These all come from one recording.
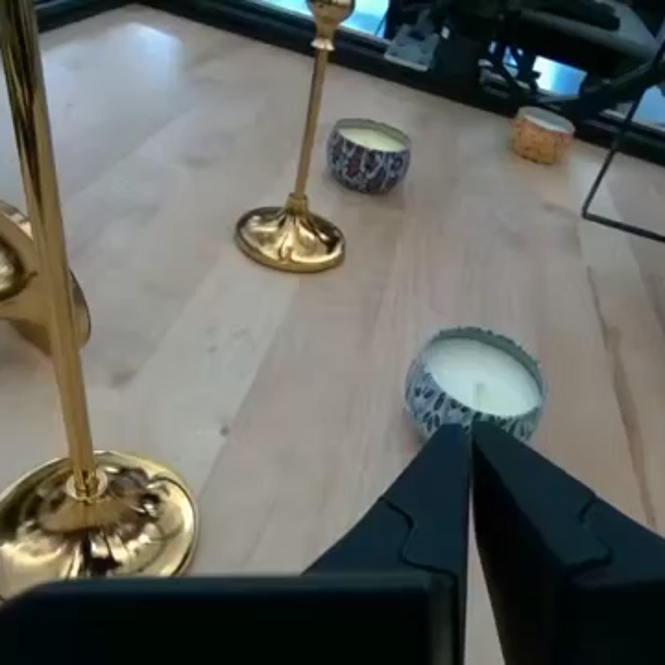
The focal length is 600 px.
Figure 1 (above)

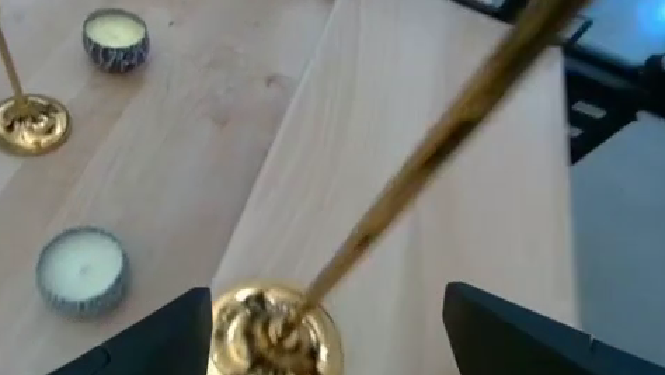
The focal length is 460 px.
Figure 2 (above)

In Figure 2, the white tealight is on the left.
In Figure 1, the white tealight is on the right.
